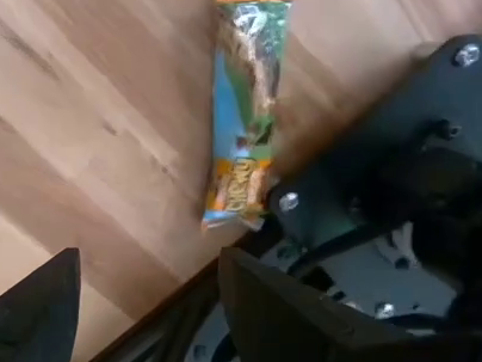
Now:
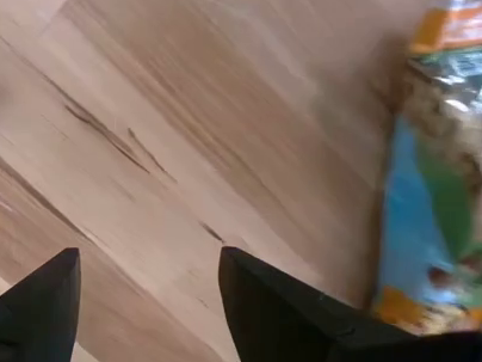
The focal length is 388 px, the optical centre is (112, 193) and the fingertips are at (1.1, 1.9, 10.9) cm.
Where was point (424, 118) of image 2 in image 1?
[226, 43]
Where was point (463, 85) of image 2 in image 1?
[245, 23]
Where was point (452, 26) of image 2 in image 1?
out of view
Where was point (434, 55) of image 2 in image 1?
[229, 5]
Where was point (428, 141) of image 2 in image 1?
[229, 57]
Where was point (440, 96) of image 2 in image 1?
[232, 28]
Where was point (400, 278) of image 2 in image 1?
[222, 149]
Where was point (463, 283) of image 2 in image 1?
[252, 144]
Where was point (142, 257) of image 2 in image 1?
[61, 149]
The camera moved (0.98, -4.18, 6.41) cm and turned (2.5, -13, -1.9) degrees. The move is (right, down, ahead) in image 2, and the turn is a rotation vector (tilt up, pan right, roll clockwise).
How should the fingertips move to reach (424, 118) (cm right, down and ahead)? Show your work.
In image 1: (226, 43)
Lens distortion: small
With the camera's turn undone = (226, 43) rotated by (-2.5, 13, 1.9) degrees = (333, 54)
Shift in x = 333 − 424 = -91 px
Pixels from centre = 333 − 112 = 221 px
Depth = (focal length × move right − pixels from centre × move ahead) / shift = (388 × 0.98 − 221 × 6.41) / (-91) = (380.24 − 1416.61) / (-91) = -1036.37 / (-91) = 11.4 cm
Right of the camera = (x − centre x) × depth / focal length = (424 − 112) × 11.4 / 388 = 9.2 cm
Down from the camera = (y − centre y) × depth / focal length = (118 − 193) × 11.4 / 388 = -2.2 cm
Offset = (right, down, depth) − fingertips = (9.2, -2.2, 11.4) − (1.1, 1.9, 10.9) = (8.1, -4.1, 0.5) cm
Would the fingertips close on that exact spot? no
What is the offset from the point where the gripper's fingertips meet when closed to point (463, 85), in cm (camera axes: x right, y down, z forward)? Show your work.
In image 1: (245, 23)
Lens distortion: small
With the camera's turn undone = (245, 23) rotated by (-2.5, 13, 1.9) degrees = (356, 31)
Shift in x = 356 − 463 = -107 px
Pixels from centre = 356 − 112 = 244 px
Depth = (focal length × move right − pixels from centre × move ahead) / shift = (388 × 0.98 − 244 × 6.41) / (-107) = (380.24 − 1564.04) / (-107) = -1183.8 / (-107) = 11.1 cm
Right of the camera ≈ 10.2 cm
Down from the camera ≈ -3.1 cm
Offset = (right, down, depth) − fingertips = (10.2, -3.1, 11.1) − (1.1, 1.9, 10.9) = (9.1, -5.0, 0.2) cm
Would the fingertips close on that exact spot? no
